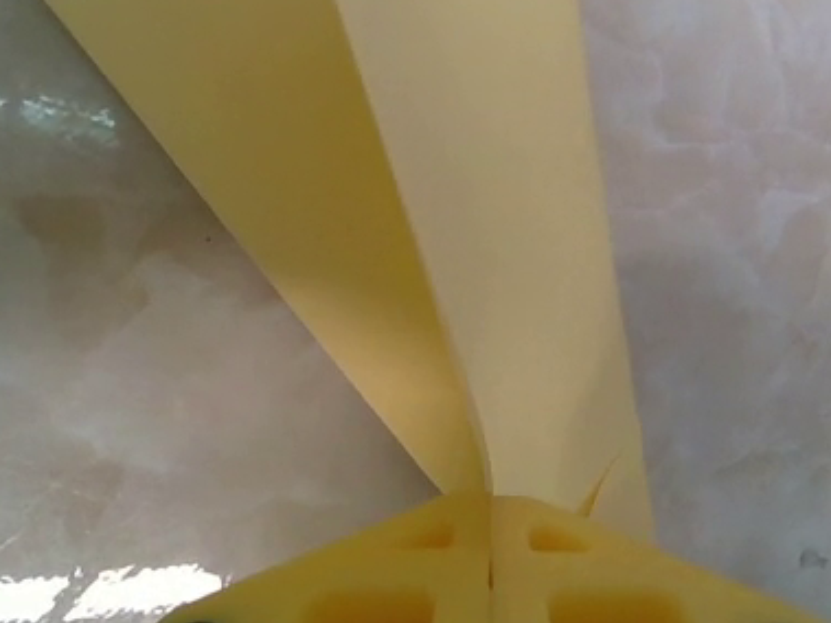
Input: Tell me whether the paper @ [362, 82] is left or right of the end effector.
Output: Left.
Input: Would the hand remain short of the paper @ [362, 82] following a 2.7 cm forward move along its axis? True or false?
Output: True.
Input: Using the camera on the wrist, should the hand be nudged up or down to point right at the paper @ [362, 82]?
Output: Up.
